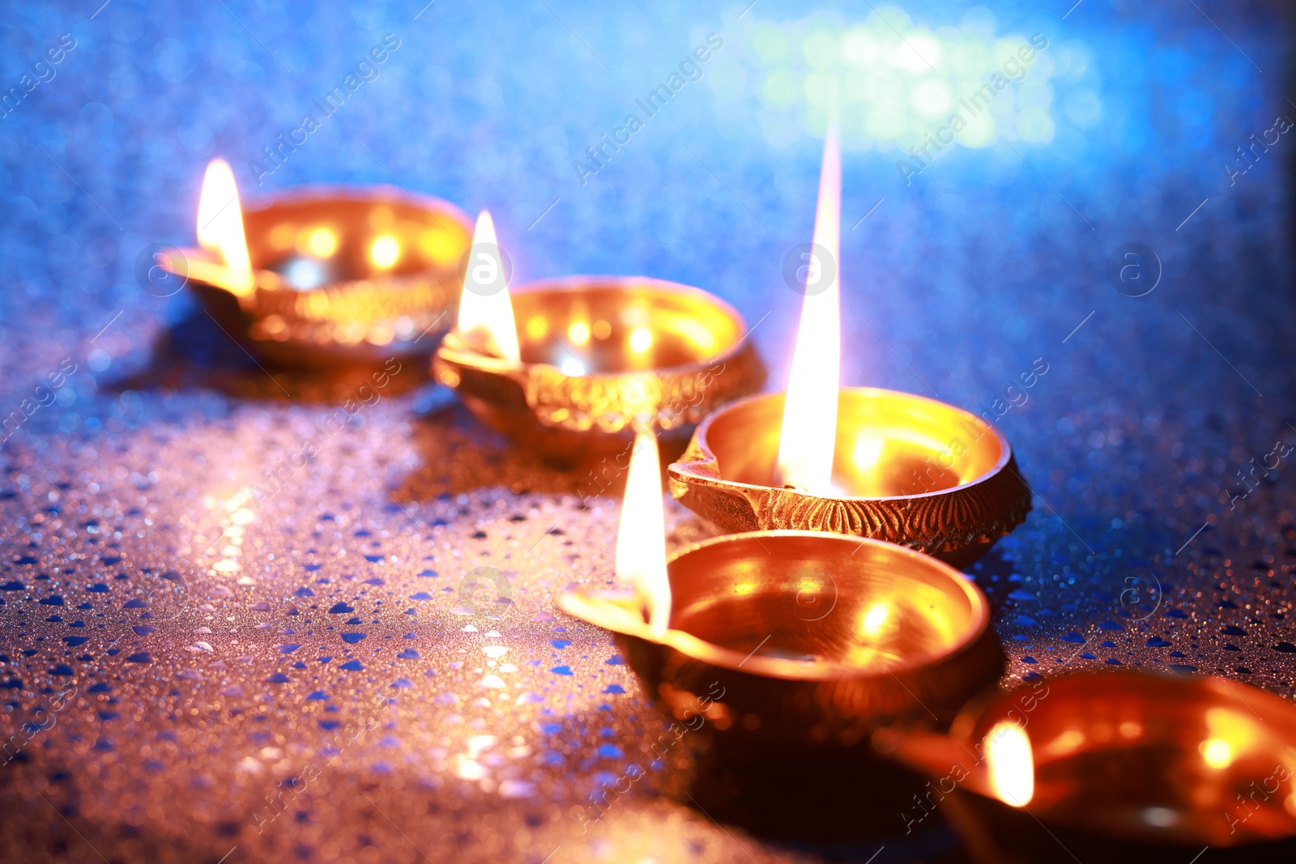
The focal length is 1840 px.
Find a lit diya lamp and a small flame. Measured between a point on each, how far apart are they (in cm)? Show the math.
Lit diya lamp: at (788, 631), depth ≈ 31.4 cm
Small flame: at (816, 346), depth ≈ 34.0 cm
Gap in the image plane ≈ 5.1 cm
Depth gap = 34.0 - 31.4 = 2.6 cm
Total distance = √(gap in the image plane² + depth gap²) = √(5.1² + 2.6²) = 5.7 cm
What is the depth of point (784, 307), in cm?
46.1
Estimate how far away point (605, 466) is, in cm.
37.9
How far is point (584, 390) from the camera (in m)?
0.359
